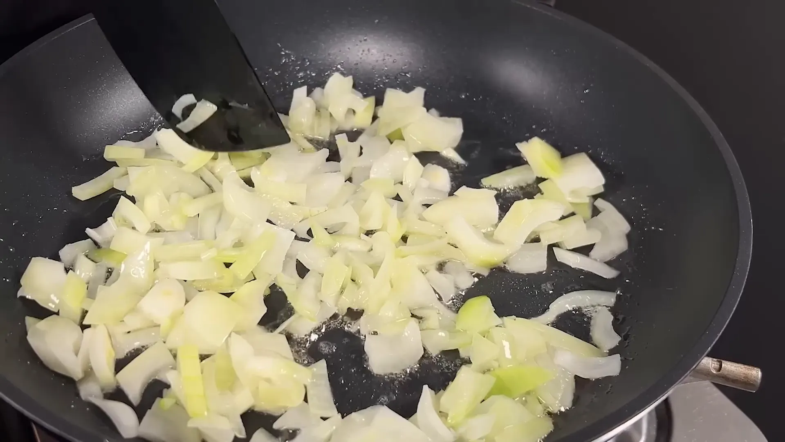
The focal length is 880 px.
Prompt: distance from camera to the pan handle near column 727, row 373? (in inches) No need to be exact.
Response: Approx. 12 inches.

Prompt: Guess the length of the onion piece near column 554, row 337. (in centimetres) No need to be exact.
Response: Approx. 4 centimetres.

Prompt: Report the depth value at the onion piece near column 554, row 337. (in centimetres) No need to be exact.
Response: Approx. 32 centimetres.

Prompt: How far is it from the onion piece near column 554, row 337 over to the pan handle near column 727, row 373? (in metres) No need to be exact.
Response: Approx. 0.06 metres.

